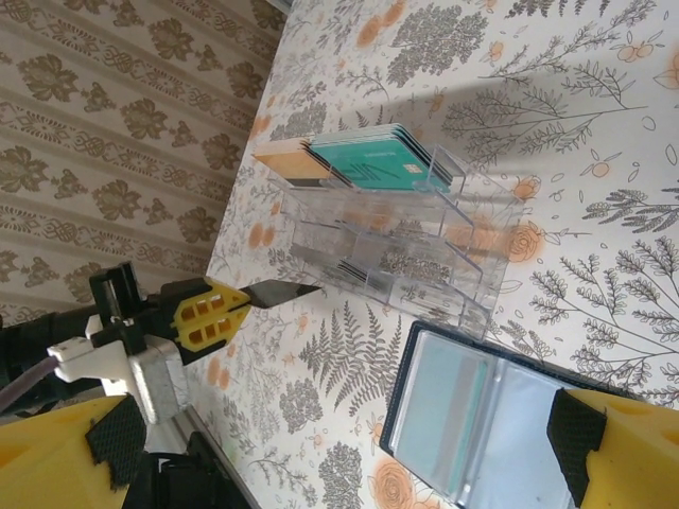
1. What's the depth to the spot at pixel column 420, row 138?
38.2cm.
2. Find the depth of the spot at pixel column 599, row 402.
8.1cm.
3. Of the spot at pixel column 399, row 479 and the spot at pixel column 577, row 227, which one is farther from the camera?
The spot at pixel column 399, row 479.
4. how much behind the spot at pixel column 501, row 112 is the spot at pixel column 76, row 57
29.4cm.
